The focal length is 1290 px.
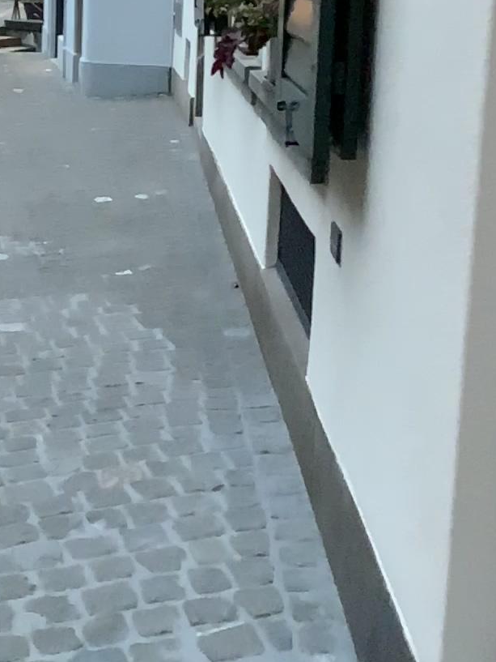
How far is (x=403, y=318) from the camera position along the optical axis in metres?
2.10

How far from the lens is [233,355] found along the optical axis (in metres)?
4.03

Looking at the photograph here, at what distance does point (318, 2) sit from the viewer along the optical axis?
7.73 ft

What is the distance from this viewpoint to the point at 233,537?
289 cm

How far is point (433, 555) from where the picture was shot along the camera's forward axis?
1.95 m

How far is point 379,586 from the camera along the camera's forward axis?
2.19 m

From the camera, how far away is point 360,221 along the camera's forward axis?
96.8 inches

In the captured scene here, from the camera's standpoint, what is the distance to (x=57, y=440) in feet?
11.2
